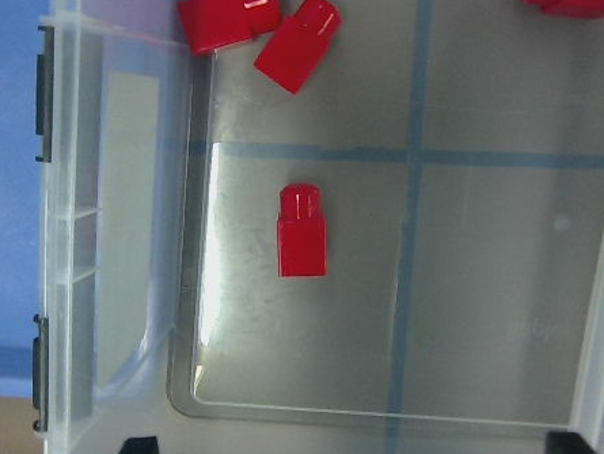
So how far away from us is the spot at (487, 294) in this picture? The spot at (487, 294) appears at a camera distance of 44.9 cm.
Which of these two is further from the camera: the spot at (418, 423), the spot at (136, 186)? Of the pair the spot at (418, 423) and the spot at (136, 186), the one farther out is the spot at (418, 423).
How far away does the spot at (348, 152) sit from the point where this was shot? The camera is separated from the spot at (348, 152) by 42.5 cm.
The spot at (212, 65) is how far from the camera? Along the camera's viewing axis, the spot at (212, 65) is 40.9 cm out.
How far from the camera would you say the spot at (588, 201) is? The scene depth at the spot at (588, 201) is 43.6 cm.
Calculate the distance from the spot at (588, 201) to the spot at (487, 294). The estimated distance from the spot at (487, 294) to the spot at (588, 201) is 9.3 cm.
